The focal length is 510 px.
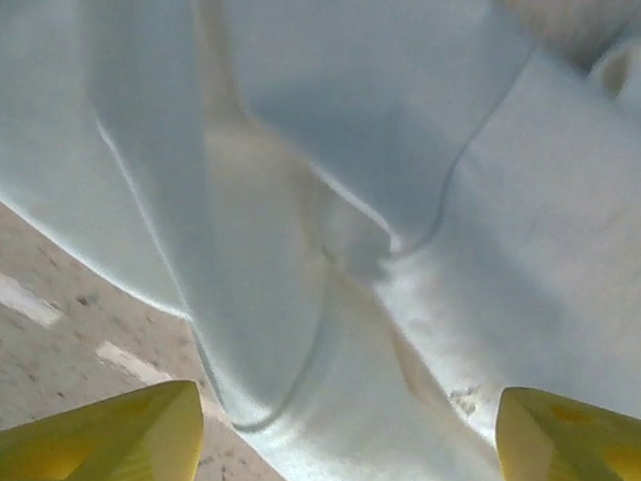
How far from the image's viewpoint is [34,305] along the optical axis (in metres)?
0.18

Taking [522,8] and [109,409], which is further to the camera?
[522,8]

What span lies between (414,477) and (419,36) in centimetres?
15.3

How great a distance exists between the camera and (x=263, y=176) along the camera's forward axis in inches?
6.99

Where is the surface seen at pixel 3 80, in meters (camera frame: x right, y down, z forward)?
(-0.098, -0.050, 0.159)

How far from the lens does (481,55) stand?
0.610ft

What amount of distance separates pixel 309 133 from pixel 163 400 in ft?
0.38

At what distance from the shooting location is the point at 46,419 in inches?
3.06

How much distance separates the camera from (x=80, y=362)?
7.24 inches

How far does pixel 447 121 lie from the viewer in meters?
0.18

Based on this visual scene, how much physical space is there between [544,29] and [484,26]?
1.07 inches

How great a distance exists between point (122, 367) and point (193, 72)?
0.350ft

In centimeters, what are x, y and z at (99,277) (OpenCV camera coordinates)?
(-7.6, 1.3, 17.9)

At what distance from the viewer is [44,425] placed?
0.250ft

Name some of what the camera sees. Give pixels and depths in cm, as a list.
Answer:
- shirt (355,238): 18.0 cm

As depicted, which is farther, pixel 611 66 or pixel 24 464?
pixel 611 66

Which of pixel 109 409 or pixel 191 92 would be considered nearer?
pixel 109 409

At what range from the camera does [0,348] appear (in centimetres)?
17.7
